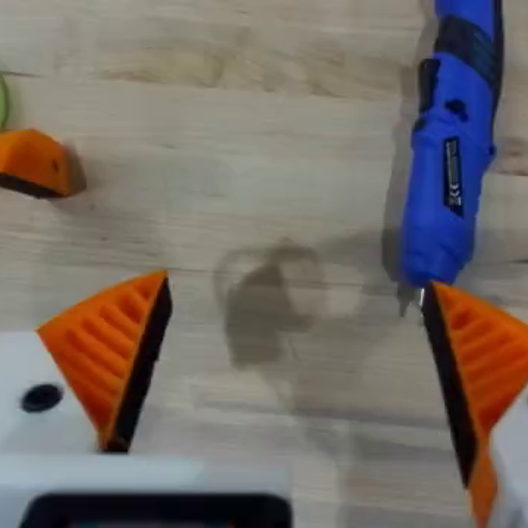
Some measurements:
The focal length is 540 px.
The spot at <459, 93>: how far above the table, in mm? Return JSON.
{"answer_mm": 38}
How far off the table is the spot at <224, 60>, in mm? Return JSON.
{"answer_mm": 0}
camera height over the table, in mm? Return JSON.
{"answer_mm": 381}
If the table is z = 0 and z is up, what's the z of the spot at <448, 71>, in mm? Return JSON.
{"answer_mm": 35}
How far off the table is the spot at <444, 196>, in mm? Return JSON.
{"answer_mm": 44}
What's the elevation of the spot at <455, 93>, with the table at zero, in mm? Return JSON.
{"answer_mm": 38}
